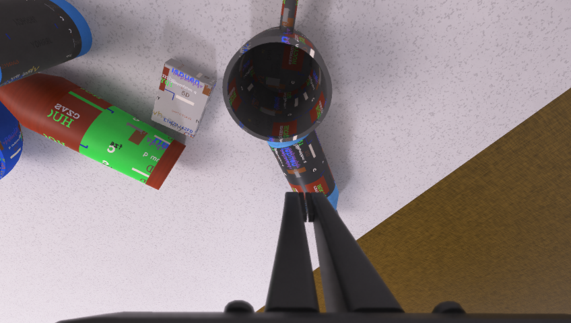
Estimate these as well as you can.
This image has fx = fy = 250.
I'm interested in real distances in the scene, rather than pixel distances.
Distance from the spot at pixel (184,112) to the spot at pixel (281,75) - 11.2 cm
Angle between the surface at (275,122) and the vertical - 3°
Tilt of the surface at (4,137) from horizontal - 83°
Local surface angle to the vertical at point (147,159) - 54°
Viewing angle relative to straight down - 37°
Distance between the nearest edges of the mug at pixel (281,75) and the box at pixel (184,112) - 3.8 cm
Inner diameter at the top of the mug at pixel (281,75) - 7.1 cm
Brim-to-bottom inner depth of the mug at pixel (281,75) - 8.1 cm
